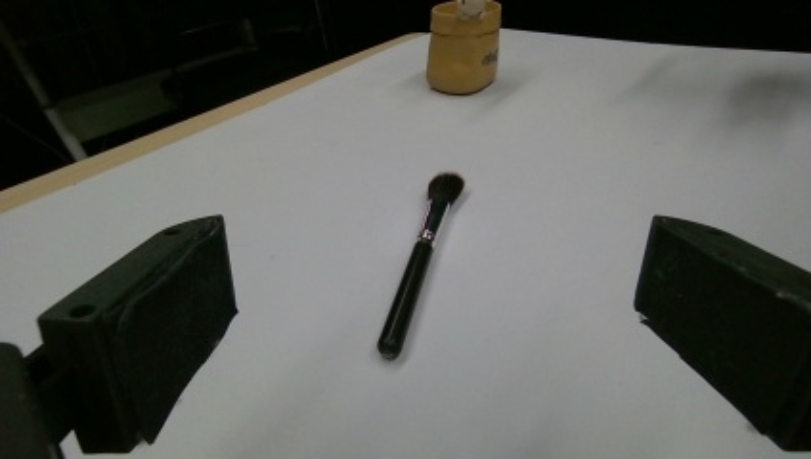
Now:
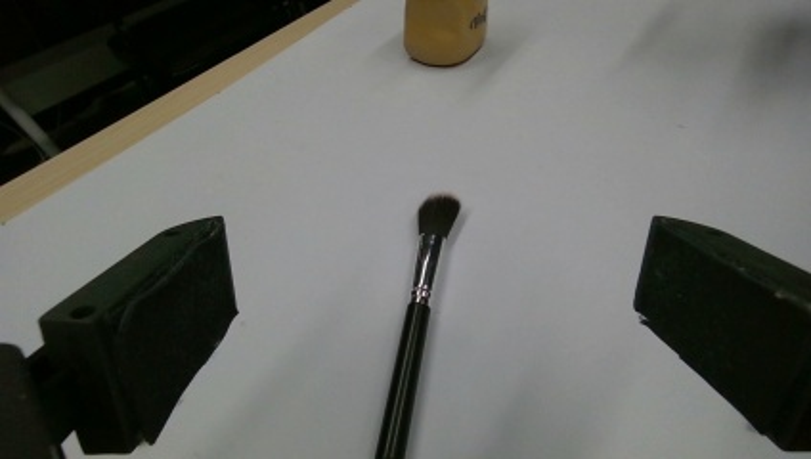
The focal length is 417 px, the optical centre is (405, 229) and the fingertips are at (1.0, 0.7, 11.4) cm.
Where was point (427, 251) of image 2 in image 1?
[433, 210]
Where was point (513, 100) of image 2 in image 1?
[517, 119]
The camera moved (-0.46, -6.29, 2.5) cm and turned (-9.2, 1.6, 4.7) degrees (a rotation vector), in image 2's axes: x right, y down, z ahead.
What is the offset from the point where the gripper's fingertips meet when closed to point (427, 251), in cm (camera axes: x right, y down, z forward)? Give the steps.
Same point in image 1: (433, 210)
Lens distortion: small
Corrected for the turn = (433, 210) rotated by (9.2, -1.6, -4.7) degrees = (417, 140)
Shift in y = 140 − 251 = -111 px
Pixels from centre = 140 − 229 = -89 px
Depth = (focal length × move down − pixels from centre × move ahead) / shift = (417 × (-6.29) − (-89) × 2.5) / (-111) = (-2622.93 − (-222.5)) / (-111) = -2400.43 / (-111) = 21.6 cm
Right of the camera = (x − centre x) × depth / focal length = (427 − 405) × 21.6 / 417 = 1.1 cm
Down from the camera = (y − centre y) × depth / focal length = (251 − 229) × 21.6 / 417 = 1.1 cm
From the fingertips = (right, down, depth) − fingertips = (1.1, 1.1, 21.6) − (1.0, 0.7, 11.4) = (0.1, 0.4, 10.2) cm
Between the fingers? no
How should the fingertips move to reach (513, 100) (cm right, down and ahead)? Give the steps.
Same point in image 1: (517, 119)
Lens distortion: small
Corrected for the turn = (517, 119) rotated by (9.2, -1.6, -4.7) degrees = (498, 36)
Shift in y = 36 − 100 = -64 px
Pixels from centre = 36 − 229 = -193 px
Depth = (focal length × move down − pixels from centre × move ahead) / shift = (417 × (-6.29) − (-193) × 2.5) / (-64) = (-2622.93 − (-482.5)) / (-64) = -2140.43 / (-64) = 33.4 cm
Right of the camera = (x − centre x) × depth / focal length = (513 − 405) × 33.4 / 417 = 8.7 cm
Down from the camera = (y − centre y) × depth / focal length = (100 − 229) × 33.4 / 417 = -10.3 cm
From the fingertips = (right, down, depth) − fingertips = (8.7, -10.3, 33.4) − (1.0, 0.7, 11.4) = (7.7, -11.0, 22.0) cm
Between the fingers? no
